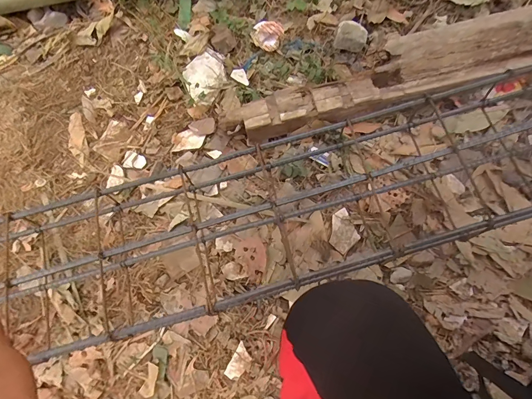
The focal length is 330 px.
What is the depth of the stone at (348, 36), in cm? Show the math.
Edge pixels: (355, 21), (346, 51)
True size ≈ 7.3 cm
Size in the image = √((355 − 346)² + (51 − 21)²) = 31 px
Distance = focal length × true size ÷ size in the image = 330 × 7.3 ÷ 31 = 77.7 cm
